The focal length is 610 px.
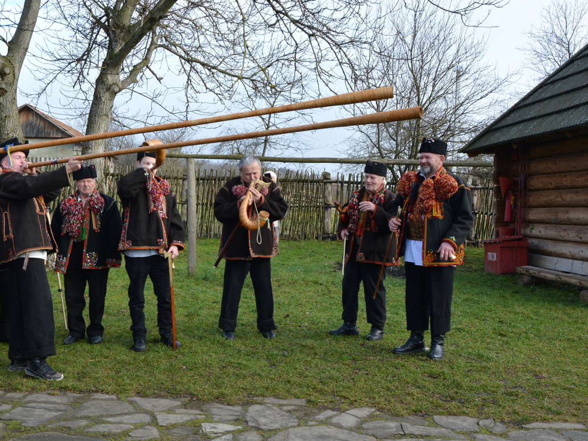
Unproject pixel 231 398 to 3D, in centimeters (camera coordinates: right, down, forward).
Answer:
(-44, 125, 423)

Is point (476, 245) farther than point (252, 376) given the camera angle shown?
Yes

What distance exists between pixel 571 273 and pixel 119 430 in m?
7.95

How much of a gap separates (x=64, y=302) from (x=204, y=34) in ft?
16.0

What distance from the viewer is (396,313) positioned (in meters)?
7.37

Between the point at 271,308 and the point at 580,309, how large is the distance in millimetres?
4326

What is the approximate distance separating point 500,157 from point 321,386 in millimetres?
8297

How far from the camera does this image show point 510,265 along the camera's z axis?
10674 mm

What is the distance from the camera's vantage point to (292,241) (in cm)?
1492

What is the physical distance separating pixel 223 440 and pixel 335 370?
1.69m

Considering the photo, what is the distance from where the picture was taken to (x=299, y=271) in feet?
34.9

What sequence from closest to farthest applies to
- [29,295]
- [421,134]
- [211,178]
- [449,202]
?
[29,295] → [449,202] → [211,178] → [421,134]

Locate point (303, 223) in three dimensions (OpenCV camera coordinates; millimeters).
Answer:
(232, 64, 15094)

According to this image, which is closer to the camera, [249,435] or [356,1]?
[249,435]

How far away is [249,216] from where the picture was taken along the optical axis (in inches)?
234

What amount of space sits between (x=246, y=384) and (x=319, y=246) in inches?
385

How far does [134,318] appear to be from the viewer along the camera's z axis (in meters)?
5.53

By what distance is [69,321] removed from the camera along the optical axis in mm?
5758

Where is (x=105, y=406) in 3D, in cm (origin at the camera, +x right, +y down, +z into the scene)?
(-127, 125, 400)

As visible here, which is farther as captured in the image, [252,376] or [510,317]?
[510,317]

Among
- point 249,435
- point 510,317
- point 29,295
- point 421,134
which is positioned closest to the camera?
point 249,435

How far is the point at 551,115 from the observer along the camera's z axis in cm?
954

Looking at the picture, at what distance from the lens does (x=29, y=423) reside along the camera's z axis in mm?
3635
